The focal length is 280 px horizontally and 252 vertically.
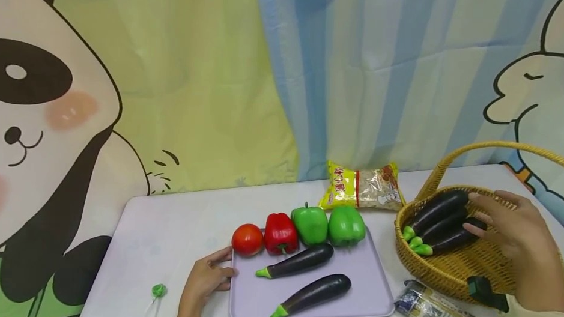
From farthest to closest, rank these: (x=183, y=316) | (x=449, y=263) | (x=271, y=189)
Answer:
(x=271, y=189), (x=449, y=263), (x=183, y=316)

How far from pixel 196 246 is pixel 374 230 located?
39.8 cm

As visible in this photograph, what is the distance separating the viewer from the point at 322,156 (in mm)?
707

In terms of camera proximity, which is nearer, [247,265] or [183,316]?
[183,316]

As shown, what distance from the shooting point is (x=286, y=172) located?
0.717 meters

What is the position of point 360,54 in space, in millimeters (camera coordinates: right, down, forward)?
(135, -199, 515)

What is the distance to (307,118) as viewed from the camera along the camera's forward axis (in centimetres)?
60.2

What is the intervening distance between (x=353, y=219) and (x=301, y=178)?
209 mm

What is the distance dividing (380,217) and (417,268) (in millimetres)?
152

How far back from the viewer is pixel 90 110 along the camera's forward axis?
561 millimetres

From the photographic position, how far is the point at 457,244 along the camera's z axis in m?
0.585

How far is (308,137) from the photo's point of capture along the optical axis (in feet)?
2.097

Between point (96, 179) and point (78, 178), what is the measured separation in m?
0.043

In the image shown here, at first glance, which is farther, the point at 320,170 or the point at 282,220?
the point at 320,170

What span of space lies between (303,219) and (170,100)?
373 millimetres

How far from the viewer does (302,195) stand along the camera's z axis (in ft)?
2.329

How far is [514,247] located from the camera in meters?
0.384

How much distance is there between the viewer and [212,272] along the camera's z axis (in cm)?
50.4

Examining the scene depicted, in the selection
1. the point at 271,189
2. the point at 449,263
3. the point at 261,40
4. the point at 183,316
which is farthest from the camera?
the point at 271,189

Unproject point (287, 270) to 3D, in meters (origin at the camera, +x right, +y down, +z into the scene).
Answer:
(0.012, 0.250, 0.549)

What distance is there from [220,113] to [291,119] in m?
0.148

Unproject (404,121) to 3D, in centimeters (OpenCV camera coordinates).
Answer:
(27.2, -9.1, 65.3)

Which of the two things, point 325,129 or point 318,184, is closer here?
point 325,129
